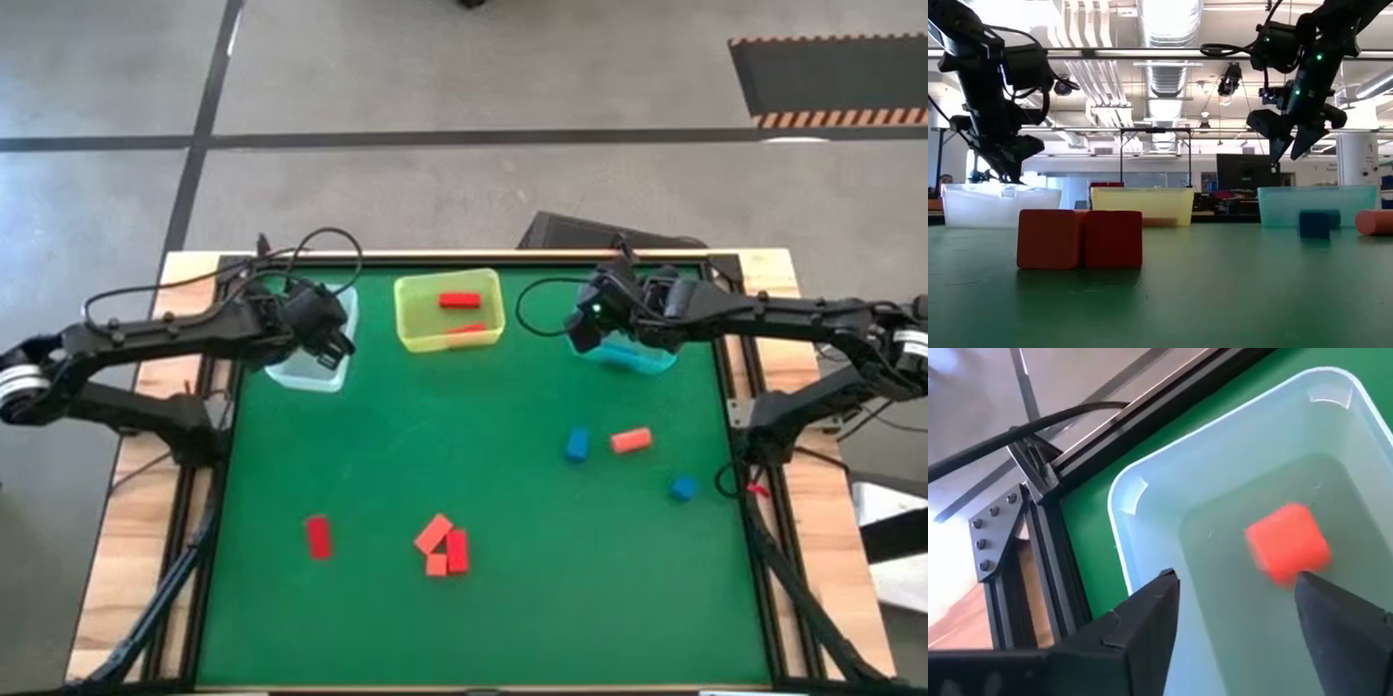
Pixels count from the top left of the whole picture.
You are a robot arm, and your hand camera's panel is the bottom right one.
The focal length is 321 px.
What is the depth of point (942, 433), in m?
1.964
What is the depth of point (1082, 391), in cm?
157.2
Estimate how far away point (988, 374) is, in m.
1.927
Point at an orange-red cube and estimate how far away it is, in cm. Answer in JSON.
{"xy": [1288, 541], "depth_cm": 16.0}
